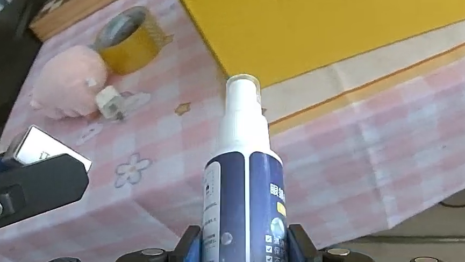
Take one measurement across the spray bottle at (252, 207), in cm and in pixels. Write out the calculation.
Physical span ≈ 2.8 cm
Edge pixels: (204, 207), (285, 207)
Apparent span = 285 - 204 = 81 px
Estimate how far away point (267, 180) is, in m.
0.139
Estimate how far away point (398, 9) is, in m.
0.300
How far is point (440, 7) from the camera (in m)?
0.299
